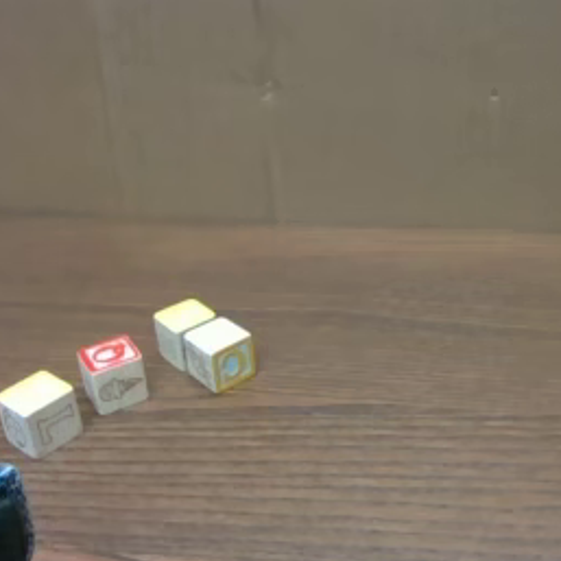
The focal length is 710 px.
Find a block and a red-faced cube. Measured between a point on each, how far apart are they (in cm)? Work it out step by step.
Block: pixel (40, 415), depth ≈ 37.1 cm
Red-faced cube: pixel (108, 361), depth ≈ 40.6 cm
Offset in the image plane ≈ 3.3 cm
Depth offset = 40.6 − 37.1 = 3.5 cm
Distance = √(offset in the image plane² + depth offset²) = √(3.3² + 3.5²) = 4.8 cm
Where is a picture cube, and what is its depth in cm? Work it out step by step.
Location: (221, 356)
Opposite edges: (188, 368), (252, 341)
Apparent size = √((252 − 188)² + (368 − 341)²) = 69 px
True size ≈ 4.3 cm
Depth = focal length × true size / apparent size = 710 × 4.3 / 69 = 44.2 cm
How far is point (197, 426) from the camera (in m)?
0.399
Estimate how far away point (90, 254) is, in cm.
60.5
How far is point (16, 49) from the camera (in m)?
0.627
